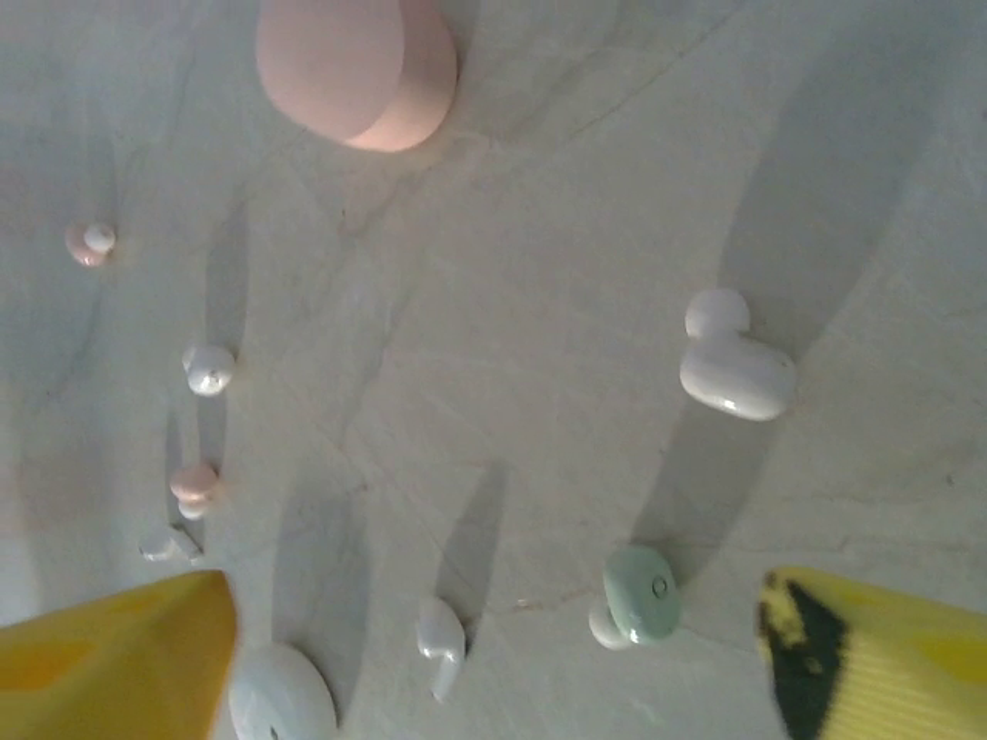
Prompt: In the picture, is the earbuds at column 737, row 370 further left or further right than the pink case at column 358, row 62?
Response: Right.

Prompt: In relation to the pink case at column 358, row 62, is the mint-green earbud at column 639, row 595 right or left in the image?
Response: Right.

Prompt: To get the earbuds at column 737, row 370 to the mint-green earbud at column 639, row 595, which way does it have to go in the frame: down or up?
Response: Down.

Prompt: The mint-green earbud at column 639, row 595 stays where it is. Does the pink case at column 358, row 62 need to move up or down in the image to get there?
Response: Down.

